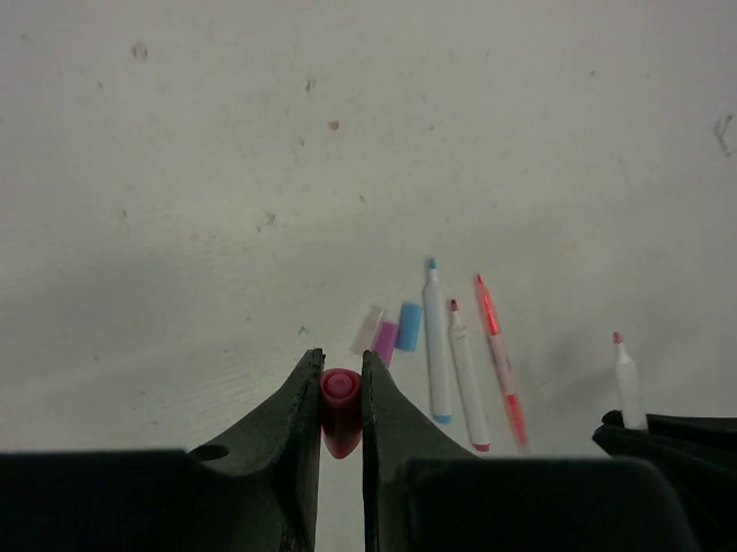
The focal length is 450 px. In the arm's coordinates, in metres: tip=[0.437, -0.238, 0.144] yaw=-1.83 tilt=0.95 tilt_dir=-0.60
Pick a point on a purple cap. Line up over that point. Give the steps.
Purple cap: pixel (387, 332)
Spot straight below the gripper: (268, 326)
Error right in the image: about 0.074 m
Error up in the image: about -0.006 m
Image right, in the arm's axes = (cos(yaw), sin(yaw)) = (cos(-1.83), sin(-1.83)) = (-0.256, -0.967)
Image up, in the arm's axes = (-sin(yaw), cos(yaw)) = (0.967, -0.256)
Move = error right * image right + error up * image up = 0.074 * (-0.256, -0.967) + (-0.006) * (0.967, -0.256) = (-0.025, -0.070) m
Target = tip + move = (0.437, -0.238) + (-0.025, -0.070) = (0.412, -0.308) m
Length of the move = sqrt((-0.025)^2 + (-0.070)^2) = 0.074 m
Lined up to begin with (within 0.02 m)? 0.074 >= 0.02, so no
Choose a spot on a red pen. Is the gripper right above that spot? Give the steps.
Red pen: pixel (498, 345)
Spot straight below the gripper: (268, 326)
Error right in the image: about 0.167 m
Error up in the image: about -0.019 m
Image right, in the arm's axes = (cos(yaw), sin(yaw)) = (cos(-1.83), sin(-1.83)) = (-0.256, -0.967)
Image up, in the arm's axes = (-sin(yaw), cos(yaw)) = (0.967, -0.256)
Move = error right * image right + error up * image up = 0.167 * (-0.256, -0.967) + (-0.019) * (0.967, -0.256) = (-0.061, -0.157) m
Target = tip + move = (0.437, -0.238) + (-0.061, -0.157) = (0.376, -0.395) m
Length of the move = sqrt((-0.061)^2 + (-0.157)^2) = 0.168 m
Lined up (within 0.02 m)? 0.168 >= 0.02, so no
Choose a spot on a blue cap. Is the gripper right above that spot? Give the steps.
Blue cap: pixel (410, 316)
Spot straight below the gripper: (268, 326)
Error right in the image: about 0.091 m
Error up in the image: about 0.004 m
Image right, in the arm's axes = (cos(yaw), sin(yaw)) = (cos(-1.83), sin(-1.83)) = (-0.256, -0.967)
Image up, in the arm's axes = (-sin(yaw), cos(yaw)) = (0.967, -0.256)
Move = error right * image right + error up * image up = 0.091 * (-0.256, -0.967) + 0.004 * (0.967, -0.256) = (-0.019, -0.089) m
Target = tip + move = (0.437, -0.238) + (-0.019, -0.089) = (0.418, -0.327) m
Length of the move = sqrt((-0.019)^2 + (-0.089)^2) = 0.091 m
Lined up (within 0.02 m)? 0.091 >= 0.02, so no
